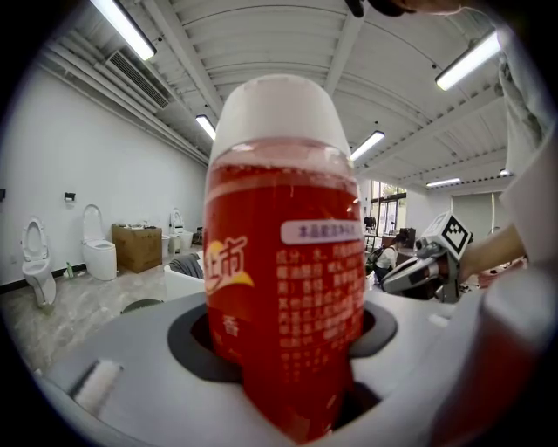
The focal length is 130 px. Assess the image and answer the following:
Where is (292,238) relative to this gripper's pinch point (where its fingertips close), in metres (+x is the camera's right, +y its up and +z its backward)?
(-0.004, 0.047, 0.062)

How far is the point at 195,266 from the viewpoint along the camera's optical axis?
1057mm

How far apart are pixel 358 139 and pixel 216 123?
3044 mm

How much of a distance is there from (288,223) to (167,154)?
379.8cm

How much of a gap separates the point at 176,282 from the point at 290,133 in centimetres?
110.0

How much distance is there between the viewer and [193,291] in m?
0.72

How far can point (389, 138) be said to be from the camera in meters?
1.99

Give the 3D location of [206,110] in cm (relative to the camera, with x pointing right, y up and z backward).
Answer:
(-138.3, 205.6, -178.2)

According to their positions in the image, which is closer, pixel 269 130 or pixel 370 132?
pixel 269 130

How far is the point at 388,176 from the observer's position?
12.420 feet

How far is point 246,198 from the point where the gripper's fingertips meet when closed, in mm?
89

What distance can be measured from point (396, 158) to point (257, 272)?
14.300 ft

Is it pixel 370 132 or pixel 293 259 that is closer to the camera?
pixel 293 259

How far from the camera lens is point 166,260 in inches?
76.16

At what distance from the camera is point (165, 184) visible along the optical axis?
239.6 cm

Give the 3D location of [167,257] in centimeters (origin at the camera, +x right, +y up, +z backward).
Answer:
(-224.4, -68.8, -207.9)

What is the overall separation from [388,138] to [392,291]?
3.29 m

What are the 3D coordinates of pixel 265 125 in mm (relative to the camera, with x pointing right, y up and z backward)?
(-8, 48, -56)

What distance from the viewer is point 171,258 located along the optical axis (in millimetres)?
2080

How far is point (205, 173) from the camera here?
4.01 m

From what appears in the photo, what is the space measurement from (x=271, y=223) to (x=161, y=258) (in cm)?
276.2

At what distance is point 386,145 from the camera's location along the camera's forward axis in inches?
88.60

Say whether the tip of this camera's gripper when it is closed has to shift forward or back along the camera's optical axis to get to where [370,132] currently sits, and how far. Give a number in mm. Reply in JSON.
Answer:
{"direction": "forward", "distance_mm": 1885}
